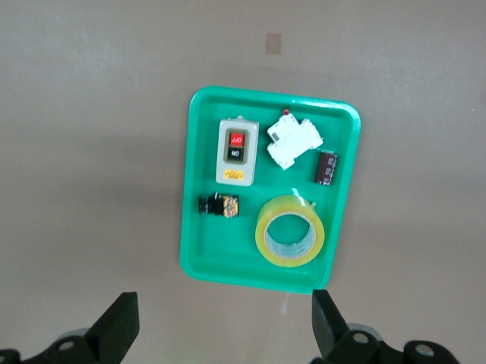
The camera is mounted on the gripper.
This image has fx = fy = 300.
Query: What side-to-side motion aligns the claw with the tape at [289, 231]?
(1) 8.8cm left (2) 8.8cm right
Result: 2
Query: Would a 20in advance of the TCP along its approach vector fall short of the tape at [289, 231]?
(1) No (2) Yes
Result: 1
